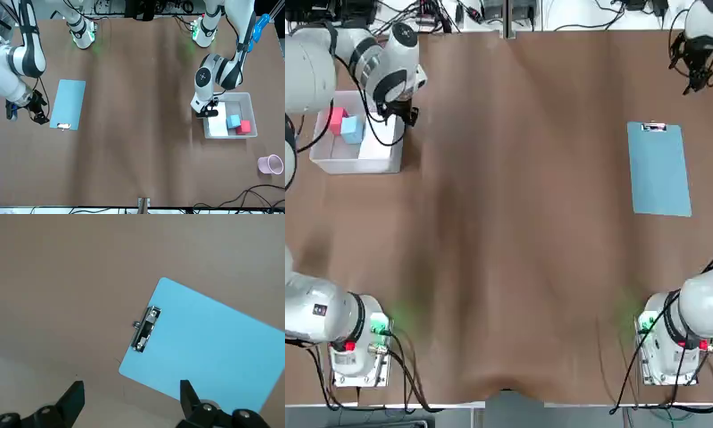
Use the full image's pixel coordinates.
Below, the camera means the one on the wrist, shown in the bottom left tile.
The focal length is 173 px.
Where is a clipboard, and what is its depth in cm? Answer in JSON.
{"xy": [209, 343], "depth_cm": 34.7}
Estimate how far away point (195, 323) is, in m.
0.346
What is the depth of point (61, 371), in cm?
36.9
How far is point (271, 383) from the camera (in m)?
0.345
